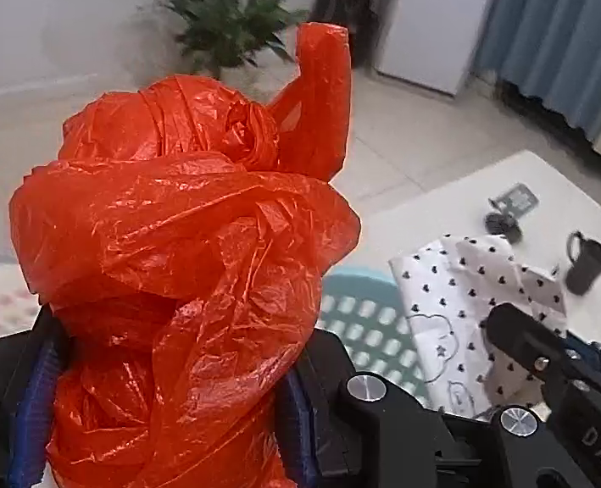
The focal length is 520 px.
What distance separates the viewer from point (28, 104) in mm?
1593

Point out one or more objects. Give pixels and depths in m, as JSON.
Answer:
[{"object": "crumpled orange plastic bag", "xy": [184, 322], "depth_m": 0.084}]

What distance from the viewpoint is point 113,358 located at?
0.089 m

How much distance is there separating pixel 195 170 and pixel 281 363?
39mm

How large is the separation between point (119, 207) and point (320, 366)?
4.7cm

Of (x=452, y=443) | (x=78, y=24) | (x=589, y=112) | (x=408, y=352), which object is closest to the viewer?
(x=452, y=443)

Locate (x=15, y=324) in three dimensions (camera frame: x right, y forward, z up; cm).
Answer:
(-14.5, 24.1, -4.7)

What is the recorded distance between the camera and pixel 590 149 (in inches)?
97.33

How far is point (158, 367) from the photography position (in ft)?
0.274

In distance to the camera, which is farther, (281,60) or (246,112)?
(281,60)

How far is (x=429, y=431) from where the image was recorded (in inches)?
3.11

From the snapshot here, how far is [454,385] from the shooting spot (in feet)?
0.655

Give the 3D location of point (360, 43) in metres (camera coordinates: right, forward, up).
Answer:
(0.325, 2.414, 0.952)

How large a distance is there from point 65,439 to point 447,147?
7.184 feet

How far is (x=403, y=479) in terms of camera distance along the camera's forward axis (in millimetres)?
69

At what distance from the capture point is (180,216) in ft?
0.282

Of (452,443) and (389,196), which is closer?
(452,443)

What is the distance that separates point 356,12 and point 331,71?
2429 millimetres
